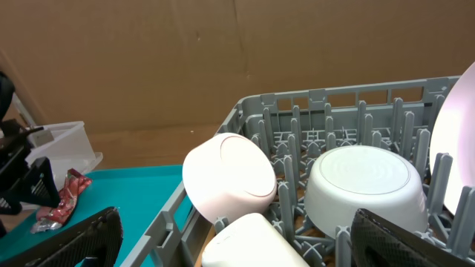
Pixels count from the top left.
The forward offset of the bowl at column 364, row 178 from the gripper's fingertips along the gripper's axis is 0.116 m.
The sideways correction needed to align the end effector with the bowl at column 364, row 178 is 0.120 m right.
